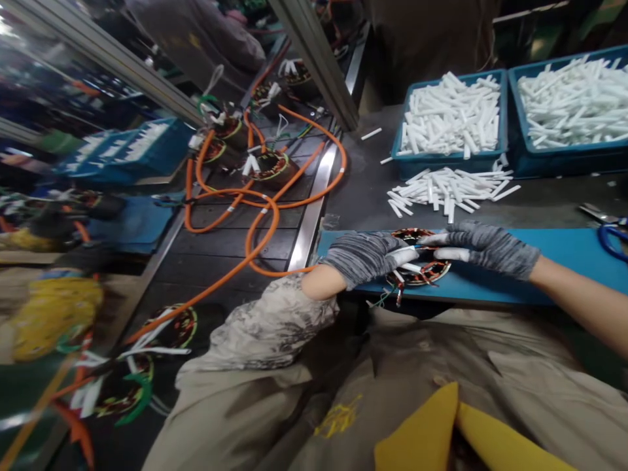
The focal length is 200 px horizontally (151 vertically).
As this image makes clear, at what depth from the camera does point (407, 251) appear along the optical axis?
25.7 cm

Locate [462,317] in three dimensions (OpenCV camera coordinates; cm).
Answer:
(30.1, 22.8, 35.9)

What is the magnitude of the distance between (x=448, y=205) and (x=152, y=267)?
0.841m

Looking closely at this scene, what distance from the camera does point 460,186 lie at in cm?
32.9

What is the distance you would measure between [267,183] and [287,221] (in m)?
0.185

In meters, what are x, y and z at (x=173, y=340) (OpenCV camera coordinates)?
(-0.254, 0.264, 0.478)

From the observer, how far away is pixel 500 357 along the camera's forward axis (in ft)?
0.642

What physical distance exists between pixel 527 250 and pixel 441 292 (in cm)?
16.7

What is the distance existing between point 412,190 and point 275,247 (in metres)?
0.368

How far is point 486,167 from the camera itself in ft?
1.004

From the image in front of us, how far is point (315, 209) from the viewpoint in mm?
528

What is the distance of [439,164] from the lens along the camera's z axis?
33.1 centimetres

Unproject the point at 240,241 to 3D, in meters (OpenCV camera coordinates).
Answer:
(-0.191, 0.023, 0.643)

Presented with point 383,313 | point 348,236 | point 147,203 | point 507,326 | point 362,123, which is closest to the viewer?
point 348,236

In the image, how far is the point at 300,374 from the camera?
0.287 metres

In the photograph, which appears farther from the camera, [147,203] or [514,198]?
[147,203]

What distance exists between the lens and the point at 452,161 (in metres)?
0.311

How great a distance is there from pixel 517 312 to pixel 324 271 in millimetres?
422

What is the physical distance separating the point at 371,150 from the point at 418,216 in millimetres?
299

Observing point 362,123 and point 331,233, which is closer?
point 331,233

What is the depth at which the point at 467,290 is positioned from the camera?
28.2 cm

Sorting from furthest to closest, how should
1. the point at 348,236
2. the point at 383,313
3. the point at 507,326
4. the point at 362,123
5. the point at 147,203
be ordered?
1. the point at 147,203
2. the point at 362,123
3. the point at 383,313
4. the point at 507,326
5. the point at 348,236

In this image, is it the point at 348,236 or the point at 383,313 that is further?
the point at 383,313
